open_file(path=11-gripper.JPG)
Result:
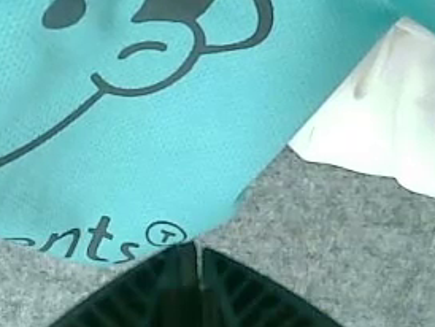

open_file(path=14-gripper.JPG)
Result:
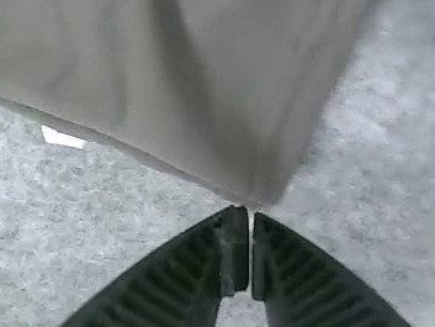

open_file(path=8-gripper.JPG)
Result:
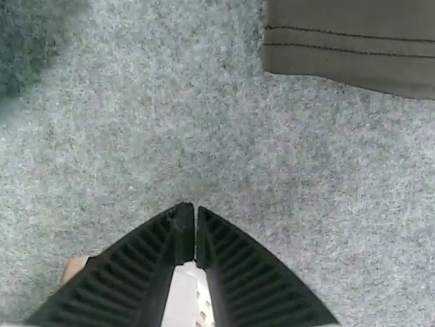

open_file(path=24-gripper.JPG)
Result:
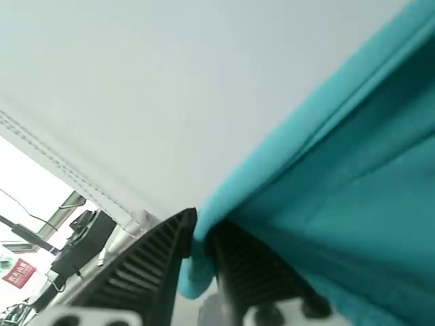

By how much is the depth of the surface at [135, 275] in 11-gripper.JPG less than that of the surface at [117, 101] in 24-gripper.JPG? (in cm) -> 42.3 cm.
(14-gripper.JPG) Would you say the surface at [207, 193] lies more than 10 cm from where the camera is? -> Yes.
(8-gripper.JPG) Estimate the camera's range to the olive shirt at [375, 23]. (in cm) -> 16.4 cm.
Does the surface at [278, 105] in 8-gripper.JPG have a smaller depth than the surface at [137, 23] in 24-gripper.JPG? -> Yes.
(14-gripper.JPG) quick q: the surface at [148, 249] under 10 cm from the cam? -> No.
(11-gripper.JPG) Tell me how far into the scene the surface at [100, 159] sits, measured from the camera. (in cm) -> 18.6 cm.
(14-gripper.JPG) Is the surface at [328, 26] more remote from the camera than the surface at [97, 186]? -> No.
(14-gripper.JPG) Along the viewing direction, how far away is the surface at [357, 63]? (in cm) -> 19.6 cm.
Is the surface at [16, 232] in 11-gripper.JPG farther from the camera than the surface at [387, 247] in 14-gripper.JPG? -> No.
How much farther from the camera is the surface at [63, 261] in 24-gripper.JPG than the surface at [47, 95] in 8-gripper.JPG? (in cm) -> 53.4 cm.
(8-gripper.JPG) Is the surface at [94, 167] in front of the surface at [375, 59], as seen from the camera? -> No.
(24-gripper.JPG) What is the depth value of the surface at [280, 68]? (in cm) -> 48.6 cm.
